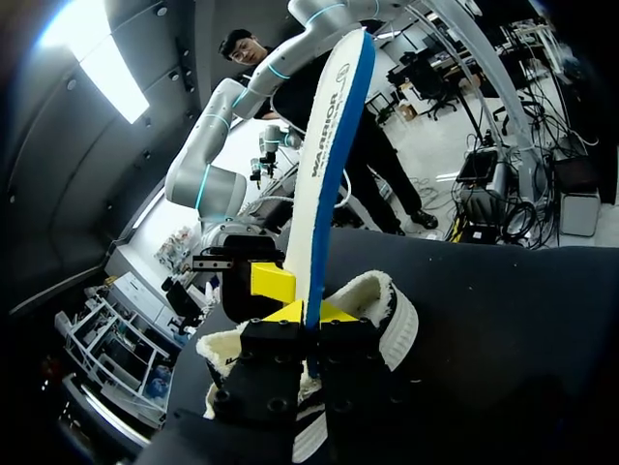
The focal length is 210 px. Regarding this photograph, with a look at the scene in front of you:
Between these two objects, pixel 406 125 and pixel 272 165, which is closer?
pixel 272 165

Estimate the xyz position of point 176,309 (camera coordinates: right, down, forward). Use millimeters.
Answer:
(-2254, 1365, 2678)

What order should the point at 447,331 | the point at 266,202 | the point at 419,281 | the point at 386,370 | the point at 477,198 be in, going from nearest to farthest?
the point at 386,370
the point at 447,331
the point at 419,281
the point at 477,198
the point at 266,202

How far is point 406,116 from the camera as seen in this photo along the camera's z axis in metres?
3.406

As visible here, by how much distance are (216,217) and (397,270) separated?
1.043 feet

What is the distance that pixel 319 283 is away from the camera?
0.089 metres

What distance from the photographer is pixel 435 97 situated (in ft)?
7.602

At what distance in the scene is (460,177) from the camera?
2.535 feet

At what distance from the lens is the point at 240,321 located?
22.6 cm

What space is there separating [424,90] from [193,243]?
5530mm

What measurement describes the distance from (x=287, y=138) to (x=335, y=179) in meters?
1.431

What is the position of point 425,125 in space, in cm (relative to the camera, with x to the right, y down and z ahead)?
(186.6, -168.0, 268.0)

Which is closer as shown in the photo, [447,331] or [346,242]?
[447,331]

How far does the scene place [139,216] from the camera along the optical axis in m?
3.525

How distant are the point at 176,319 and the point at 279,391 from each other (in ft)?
13.954

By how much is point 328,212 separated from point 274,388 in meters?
0.068

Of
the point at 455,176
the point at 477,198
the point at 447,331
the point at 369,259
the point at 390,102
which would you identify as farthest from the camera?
the point at 390,102

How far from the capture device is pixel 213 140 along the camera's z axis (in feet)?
1.206

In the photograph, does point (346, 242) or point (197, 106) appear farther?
point (197, 106)

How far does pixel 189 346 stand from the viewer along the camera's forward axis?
0.530m

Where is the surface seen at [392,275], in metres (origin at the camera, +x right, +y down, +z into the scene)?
(0.090, 0.053, 0.211)

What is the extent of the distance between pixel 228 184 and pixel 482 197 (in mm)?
990

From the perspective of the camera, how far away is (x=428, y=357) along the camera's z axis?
0.114m
